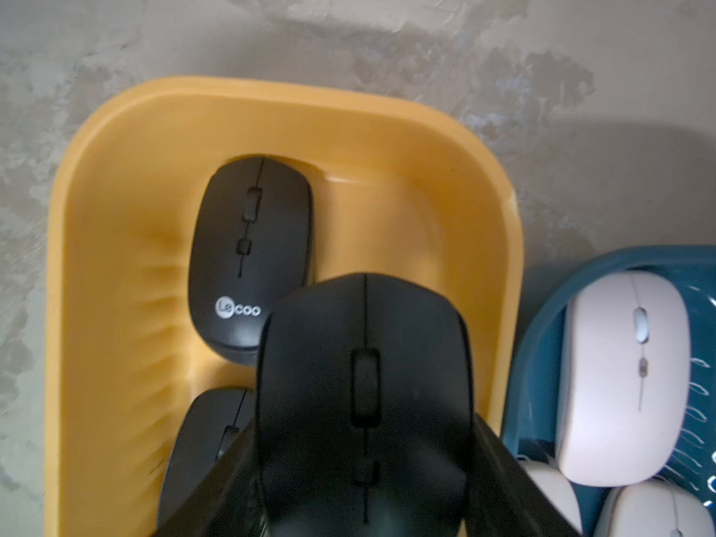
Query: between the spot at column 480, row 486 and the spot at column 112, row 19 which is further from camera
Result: The spot at column 112, row 19.
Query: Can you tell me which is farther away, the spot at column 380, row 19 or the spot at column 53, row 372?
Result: The spot at column 380, row 19.
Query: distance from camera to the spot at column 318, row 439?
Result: Roughly 2.9 inches.
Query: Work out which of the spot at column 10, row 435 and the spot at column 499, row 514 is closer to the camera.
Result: The spot at column 499, row 514.
